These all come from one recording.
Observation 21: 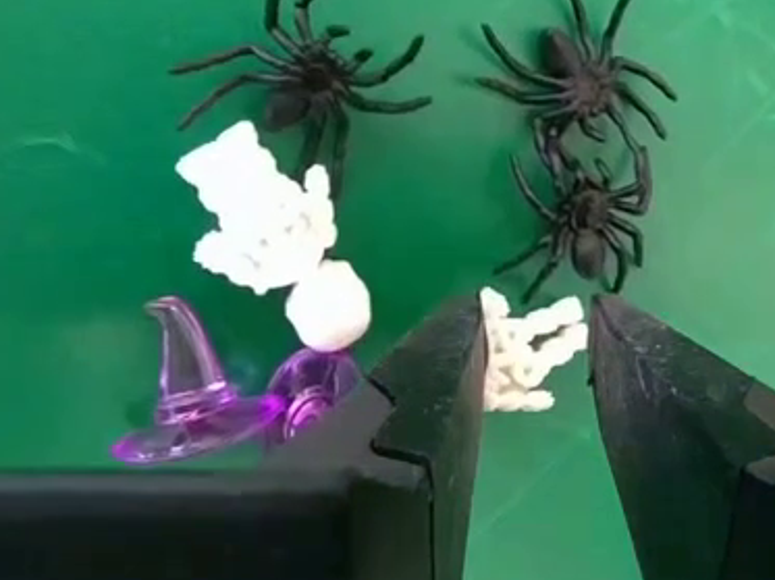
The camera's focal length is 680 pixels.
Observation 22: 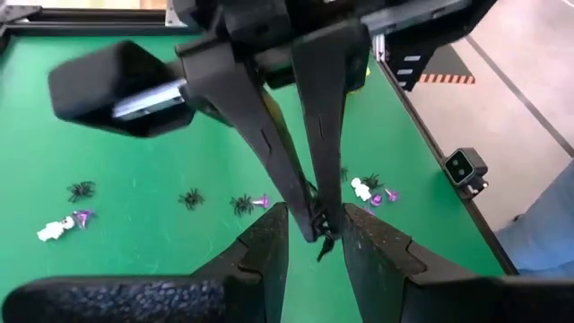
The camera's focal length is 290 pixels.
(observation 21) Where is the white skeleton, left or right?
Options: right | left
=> right
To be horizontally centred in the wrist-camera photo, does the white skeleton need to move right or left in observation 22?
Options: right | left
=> right
